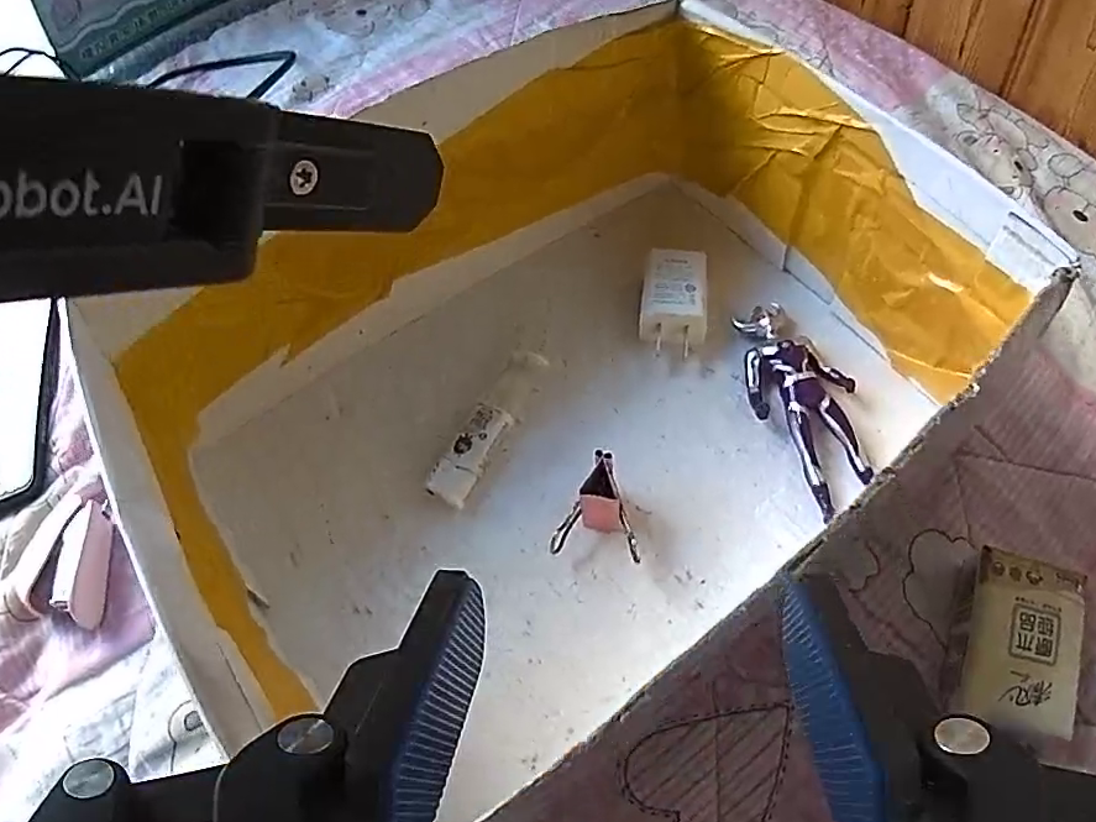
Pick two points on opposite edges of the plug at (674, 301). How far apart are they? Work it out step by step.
Real size ≈ 4.9 cm
Endpoints: (671, 346), (678, 248)
Size in the image = √((678 - 671)² + (346 - 248)²) = 98 px
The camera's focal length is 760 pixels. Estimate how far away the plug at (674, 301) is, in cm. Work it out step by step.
Depth = focal length · real size / size in the image = 760 · 4.9 / 98 = 38.0 cm
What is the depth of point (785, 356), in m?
0.34
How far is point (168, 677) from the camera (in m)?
0.26
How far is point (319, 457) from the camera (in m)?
0.32
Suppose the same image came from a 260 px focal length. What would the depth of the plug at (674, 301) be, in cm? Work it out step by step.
Depth = focal length · real size / size in the image = 260 · 4.9 / 98 = 13.0 cm
